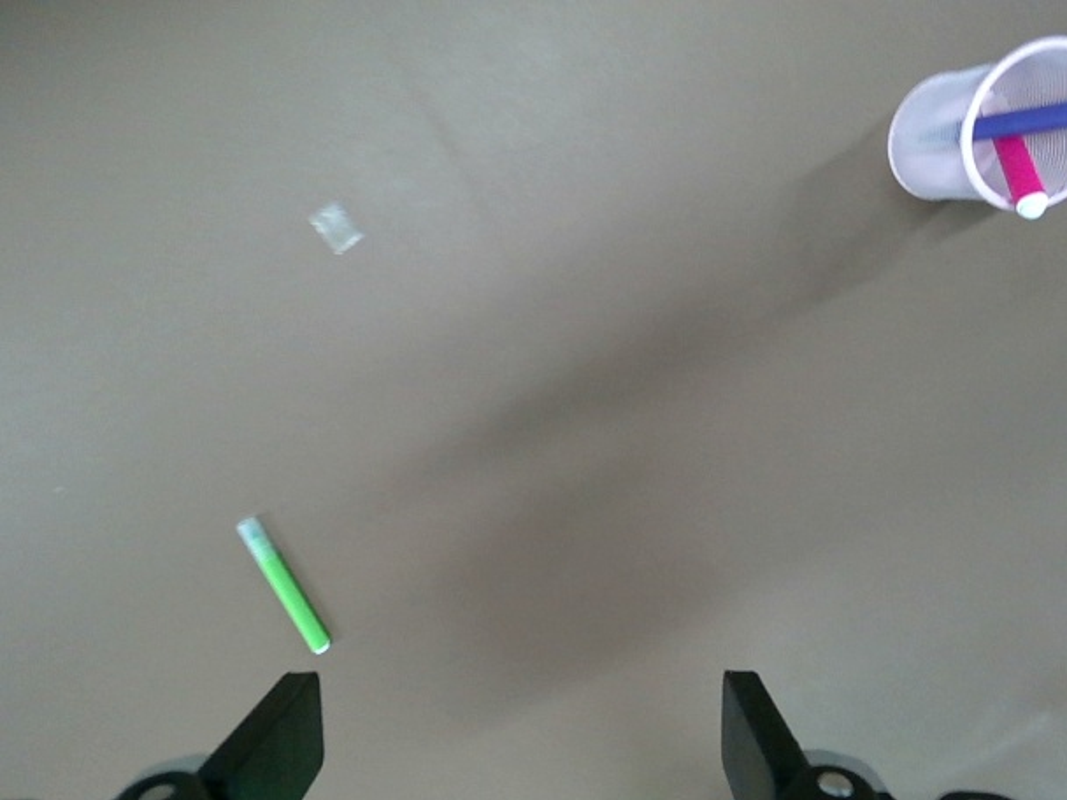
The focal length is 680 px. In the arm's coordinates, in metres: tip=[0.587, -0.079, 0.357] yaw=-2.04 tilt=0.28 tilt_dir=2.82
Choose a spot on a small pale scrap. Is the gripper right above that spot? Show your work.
Small pale scrap: at (336, 228)
Spot straight below the gripper: (530, 338)
Gap right in the picture ~ -0.131 m
Gap up in the picture ~ 0.082 m
Picture right, in the arm's axes = (cos(yaw), sin(yaw)) = (cos(-2.04), sin(-2.04)) = (-0.452, -0.892)
Picture up, in the arm's axes = (-sin(yaw), cos(yaw)) = (0.892, -0.452)
Move = gap right * picture right + gap up * picture up = -0.131 * (-0.452, -0.892) + 0.082 * (0.892, -0.452) = (0.132, 0.080) m
Goal = tip + move = (0.587, -0.079) + (0.132, 0.080) = (0.719, 0.001) m
Distance to move = sqrt(0.132**2 + 0.080**2) = 0.154 m
Lined up (within 0.02 m)? 0.154 >= 0.02, so no
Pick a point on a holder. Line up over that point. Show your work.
Holder: at (948, 130)
Spot straight below the gripper: (530, 338)
Gap right in the picture ~ 0.256 m
Gap up in the picture ~ 0.134 m
Picture right, in the arm's axes = (cos(yaw), sin(yaw)) = (cos(-2.04), sin(-2.04)) = (-0.452, -0.892)
Picture up, in the arm's axes = (-sin(yaw), cos(yaw)) = (0.892, -0.452)
Move = gap right * picture right + gap up * picture up = 0.256 * (-0.452, -0.892) + 0.134 * (0.892, -0.452) = (0.004, -0.289) m
Goal = tip + move = (0.587, -0.079) + (0.004, -0.289) = (0.591, -0.368) m
Distance to move = sqrt(0.004**2 + (-0.289)**2) = 0.289 m
Lined up before the move (within 0.02 m)? 0.289 >= 0.02, so no
